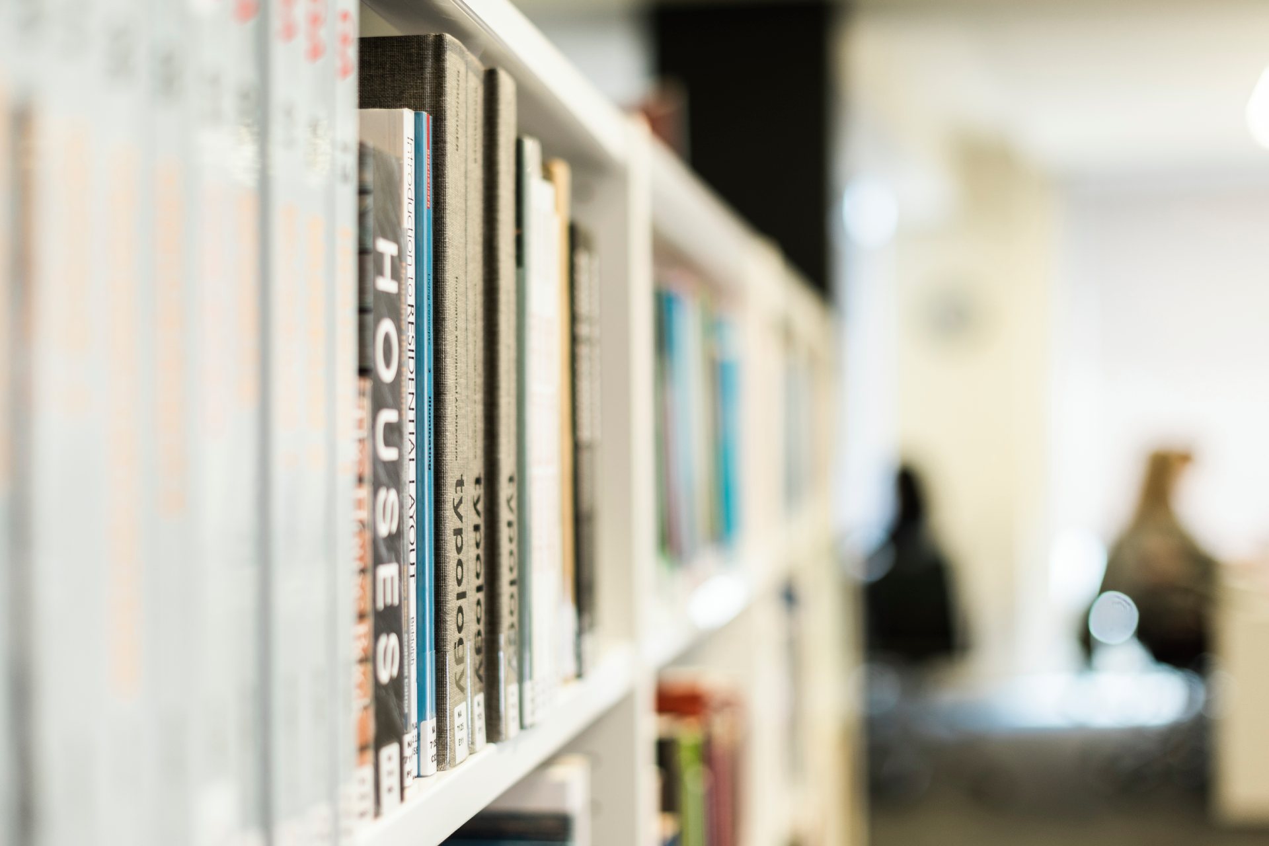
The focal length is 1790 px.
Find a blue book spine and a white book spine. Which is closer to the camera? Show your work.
Blue book spine: pixel (429, 462), depth: about 74.8 cm
White book spine: pixel (544, 451), depth: about 89.4 cm
Depths: 74.8 < 89.4
Answer: blue book spine
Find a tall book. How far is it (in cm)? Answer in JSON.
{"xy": [452, 345], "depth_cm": 76.0}
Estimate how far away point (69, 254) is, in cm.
53.5
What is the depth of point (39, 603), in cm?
52.9
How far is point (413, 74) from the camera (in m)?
0.751
